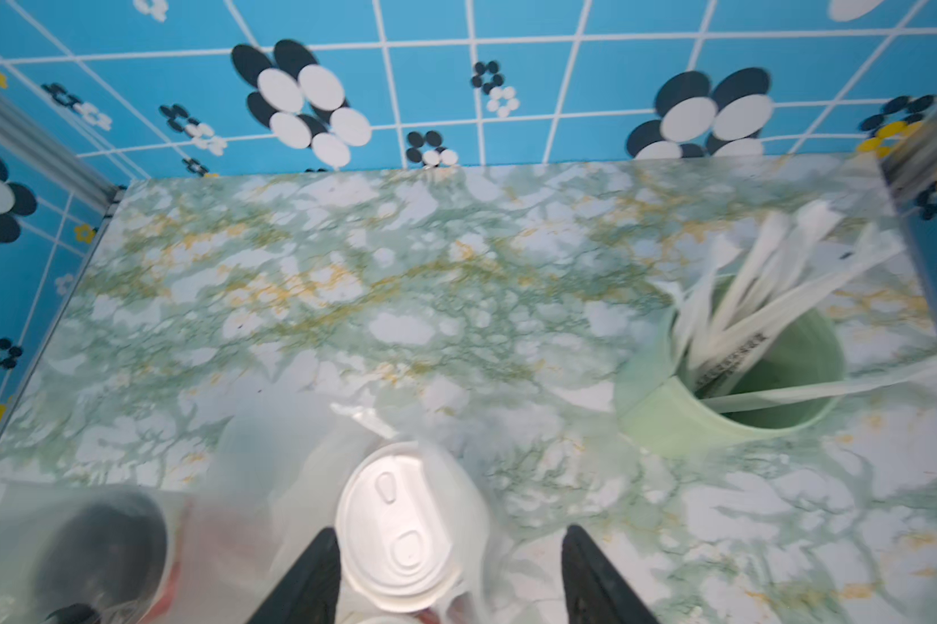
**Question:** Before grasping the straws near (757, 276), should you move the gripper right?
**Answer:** Yes

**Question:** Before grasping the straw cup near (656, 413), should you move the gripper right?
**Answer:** Yes

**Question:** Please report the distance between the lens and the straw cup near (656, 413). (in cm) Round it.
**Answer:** Roughly 30 cm

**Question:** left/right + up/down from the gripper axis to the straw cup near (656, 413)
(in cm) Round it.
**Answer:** Right: 17 cm; down: 10 cm

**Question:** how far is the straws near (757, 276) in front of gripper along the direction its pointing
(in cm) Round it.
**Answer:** Roughly 18 cm

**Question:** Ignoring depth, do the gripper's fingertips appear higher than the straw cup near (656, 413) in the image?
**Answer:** No

